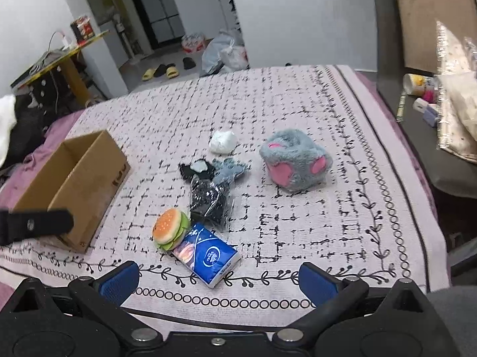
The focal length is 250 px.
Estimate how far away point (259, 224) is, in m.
0.317
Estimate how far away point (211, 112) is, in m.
0.533
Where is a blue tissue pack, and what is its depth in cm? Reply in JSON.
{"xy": [204, 253], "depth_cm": 28.8}
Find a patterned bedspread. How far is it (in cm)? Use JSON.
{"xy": [366, 223], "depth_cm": 27.1}
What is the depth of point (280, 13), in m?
1.130
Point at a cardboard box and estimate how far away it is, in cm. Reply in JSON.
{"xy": [82, 177], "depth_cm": 34.3}
